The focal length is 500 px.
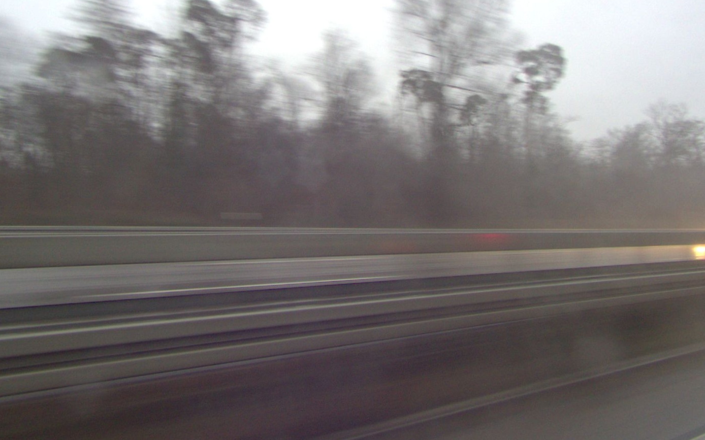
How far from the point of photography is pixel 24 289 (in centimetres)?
276

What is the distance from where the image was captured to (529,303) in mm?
5112

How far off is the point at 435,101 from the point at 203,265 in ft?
141

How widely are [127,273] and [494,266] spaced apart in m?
4.33

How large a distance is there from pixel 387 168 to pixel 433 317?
1375 inches

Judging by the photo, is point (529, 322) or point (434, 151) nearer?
point (529, 322)

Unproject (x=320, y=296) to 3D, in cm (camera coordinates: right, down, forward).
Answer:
(-28, 62, 424)

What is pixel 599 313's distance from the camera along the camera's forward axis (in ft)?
20.7

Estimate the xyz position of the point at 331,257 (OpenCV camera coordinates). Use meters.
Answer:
(-0.18, 0.29, 4.11)

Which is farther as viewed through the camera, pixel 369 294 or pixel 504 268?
pixel 504 268

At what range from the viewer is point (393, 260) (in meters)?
4.39

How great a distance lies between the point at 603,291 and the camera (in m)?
5.91

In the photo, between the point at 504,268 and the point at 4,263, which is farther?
the point at 504,268

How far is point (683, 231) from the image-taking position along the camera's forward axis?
753cm

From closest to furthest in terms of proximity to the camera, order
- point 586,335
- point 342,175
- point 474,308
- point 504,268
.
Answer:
point 474,308 → point 586,335 → point 504,268 → point 342,175

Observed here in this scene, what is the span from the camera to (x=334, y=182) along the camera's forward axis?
3419 cm

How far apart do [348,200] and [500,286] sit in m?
30.0

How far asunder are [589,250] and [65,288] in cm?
608

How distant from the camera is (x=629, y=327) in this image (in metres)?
5.93

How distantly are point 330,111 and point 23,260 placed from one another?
53.7 m

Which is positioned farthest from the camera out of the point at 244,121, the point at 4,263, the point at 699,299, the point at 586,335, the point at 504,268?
the point at 244,121

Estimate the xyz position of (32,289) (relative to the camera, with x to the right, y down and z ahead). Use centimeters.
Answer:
(-188, 39, 281)

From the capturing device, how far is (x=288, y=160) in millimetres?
58051
